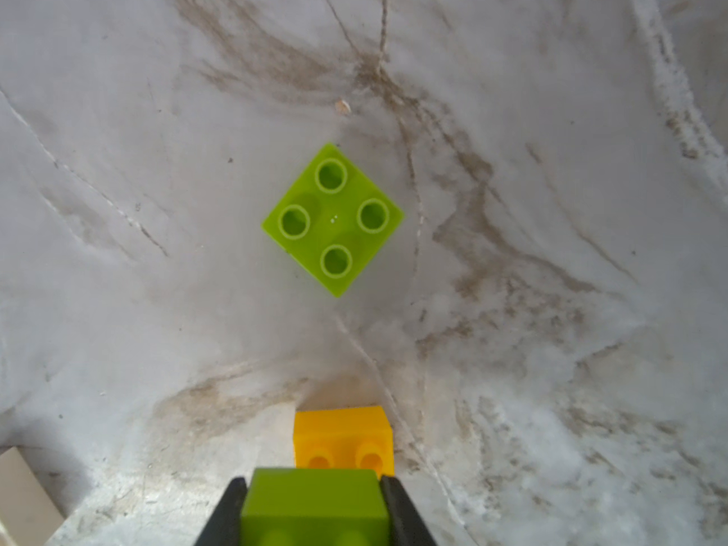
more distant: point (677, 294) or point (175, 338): Point (677, 294).
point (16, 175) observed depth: 12cm.
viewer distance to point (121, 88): 12cm.
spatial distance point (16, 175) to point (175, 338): 7cm.
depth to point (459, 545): 15cm.
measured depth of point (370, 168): 13cm.
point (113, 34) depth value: 12cm.
